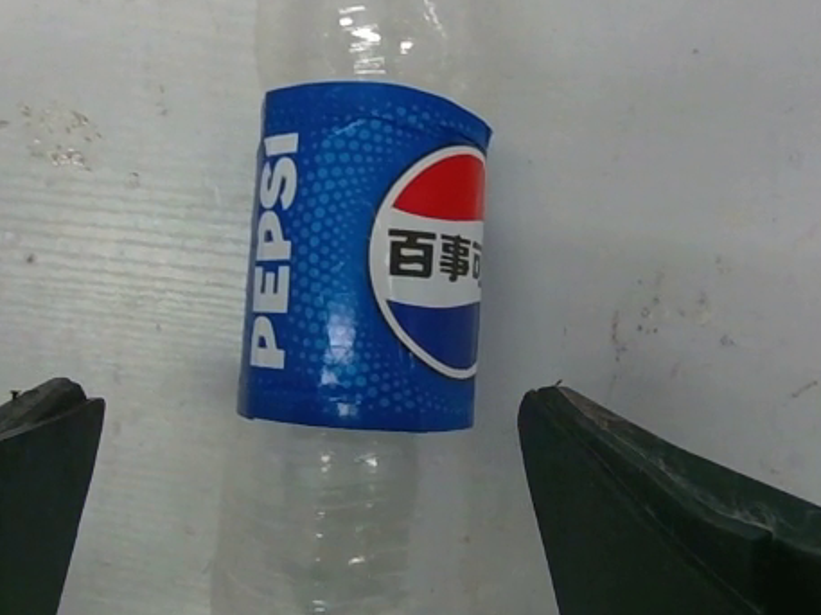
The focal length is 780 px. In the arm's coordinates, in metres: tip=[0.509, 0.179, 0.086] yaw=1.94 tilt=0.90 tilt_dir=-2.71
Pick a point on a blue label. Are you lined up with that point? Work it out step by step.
Blue label: at (361, 329)
Spot straight below the gripper: (315, 387)
Offset right in the picture ≈ 0.010 m
Offset up in the picture ≈ 0.012 m
Picture right, in the arm's axes = (cos(yaw), sin(yaw)) = (cos(1.94), sin(1.94)) = (-0.361, 0.933)
Picture up, in the arm's axes = (-sin(yaw), cos(yaw)) = (-0.933, -0.361)
Move = offset right × picture right + offset up × picture up = 0.010 × (-0.361, 0.933) + 0.012 × (-0.933, -0.361) = (-0.015, 0.005) m
Goal = tip + move = (0.509, 0.179) + (-0.015, 0.005) = (0.494, 0.184) m
Length of the move = √((-0.015)² + 0.005²) = 0.016 m
Lined up (within 0.02 m)? 0.016 < 0.02, so yes
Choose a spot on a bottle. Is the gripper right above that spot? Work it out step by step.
Bottle: at (340, 608)
Spot straight below the gripper: (315, 387)
Offset right in the picture ≈ 0.002 m
Offset up in the picture ≈ -0.068 m
Picture right, in the arm's axes = (cos(yaw), sin(yaw)) = (cos(1.94), sin(1.94)) = (-0.361, 0.933)
Picture up, in the arm's axes = (-sin(yaw), cos(yaw)) = (-0.933, -0.361)
Move = offset right × picture right + offset up × picture up = 0.002 × (-0.361, 0.933) + (-0.068) × (-0.933, -0.361) = (0.063, 0.026) m
Goal = tip + move = (0.509, 0.179) + (0.063, 0.026) = (0.572, 0.205) m
Length of the move = √(0.063² + 0.026²) = 0.068 m
Lined up (within 0.02 m)? 0.068 ≥ 0.02, so no
